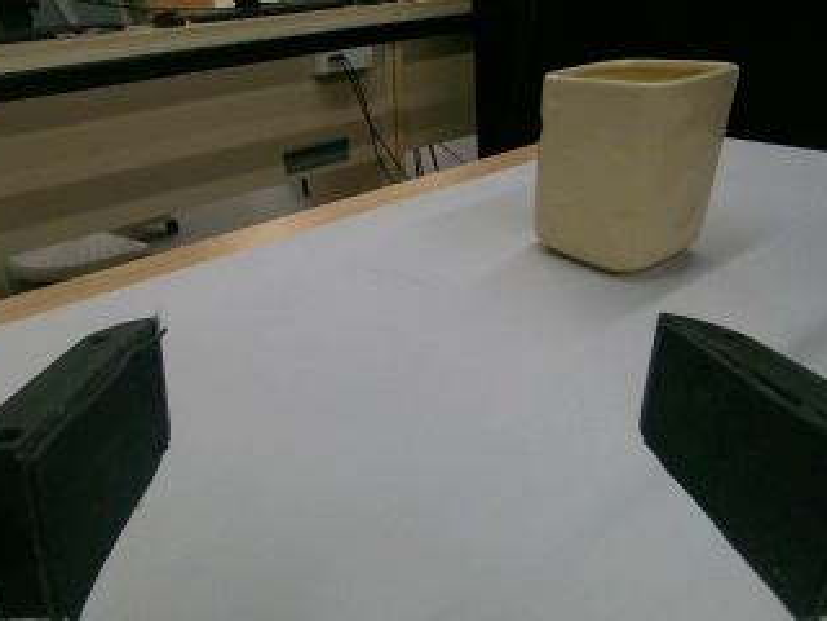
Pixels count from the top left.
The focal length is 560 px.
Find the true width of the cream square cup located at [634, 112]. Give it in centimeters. about 10.1 centimeters
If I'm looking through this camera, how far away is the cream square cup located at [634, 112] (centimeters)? about 28.5 centimeters
